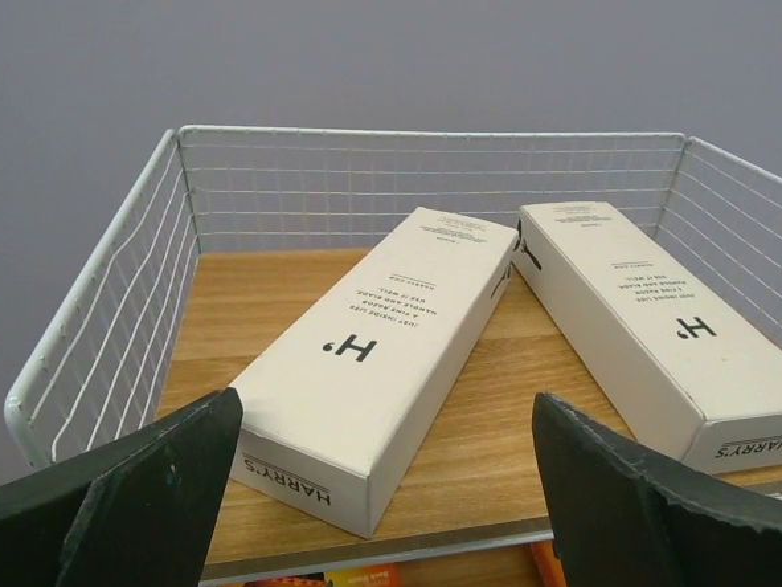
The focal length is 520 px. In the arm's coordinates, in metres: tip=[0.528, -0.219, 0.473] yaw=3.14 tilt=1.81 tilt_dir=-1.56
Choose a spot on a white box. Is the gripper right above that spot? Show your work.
White box: pixel (703, 390)
Spot straight below the gripper: (384, 421)
Error right in the image ≈ 0.108 m
Error up in the image ≈ 0.020 m
Image right, in the arm's axes = (cos(yaw), sin(yaw)) = (cos(3.14), sin(3.14)) = (-1.000, 0.002)
Image up, in the arm's axes = (-sin(yaw), cos(yaw)) = (-0.002, -1.000)
Move = error right * image right + error up * image up = 0.108 * (-1.000, 0.002) + 0.020 * (-0.002, -1.000) = (-0.108, -0.020) m
Goal = tip + move = (0.528, -0.219) + (-0.108, -0.020) = (0.420, -0.239) m
Distance to move = sqrt((-0.108)^2 + (-0.020)^2) = 0.110 m
Lined up (within 0.02 m)? 0.110 >= 0.02, so no
